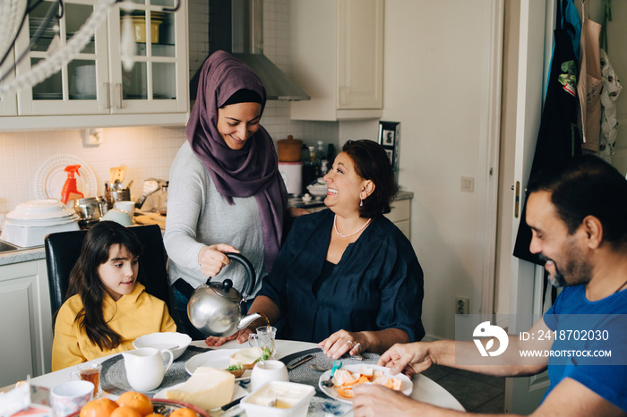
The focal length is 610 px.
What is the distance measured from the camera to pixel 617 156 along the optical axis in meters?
3.05

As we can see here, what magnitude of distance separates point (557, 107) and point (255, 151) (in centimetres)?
126

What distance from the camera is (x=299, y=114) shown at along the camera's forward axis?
3.87m

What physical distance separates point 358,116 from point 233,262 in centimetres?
195

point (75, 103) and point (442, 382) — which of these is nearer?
point (75, 103)

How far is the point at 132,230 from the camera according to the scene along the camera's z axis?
2119mm

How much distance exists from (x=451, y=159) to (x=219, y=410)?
260 cm

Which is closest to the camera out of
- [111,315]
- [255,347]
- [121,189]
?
[255,347]

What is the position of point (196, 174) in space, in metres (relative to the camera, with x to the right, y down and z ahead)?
(-0.39, -0.11, 2.03)

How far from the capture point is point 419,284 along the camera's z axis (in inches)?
75.5

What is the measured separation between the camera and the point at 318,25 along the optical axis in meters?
3.67

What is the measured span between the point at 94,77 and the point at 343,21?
1.54 meters

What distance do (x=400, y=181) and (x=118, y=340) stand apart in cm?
241

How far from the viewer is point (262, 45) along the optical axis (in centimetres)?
356

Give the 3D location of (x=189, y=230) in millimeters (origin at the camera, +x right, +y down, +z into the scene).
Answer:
(-394, 70, 1947)

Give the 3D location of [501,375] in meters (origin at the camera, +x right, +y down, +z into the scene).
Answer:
(0.49, 0.44, 1.60)

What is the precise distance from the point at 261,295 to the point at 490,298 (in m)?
1.96

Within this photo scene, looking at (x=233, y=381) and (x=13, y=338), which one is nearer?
(x=233, y=381)

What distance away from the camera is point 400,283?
1.90m

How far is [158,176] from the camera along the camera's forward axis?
332 centimetres

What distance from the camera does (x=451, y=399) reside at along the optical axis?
1.41m

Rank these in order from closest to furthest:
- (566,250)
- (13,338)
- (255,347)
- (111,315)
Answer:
(566,250) < (255,347) < (111,315) < (13,338)

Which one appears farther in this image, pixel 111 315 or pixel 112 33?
pixel 112 33
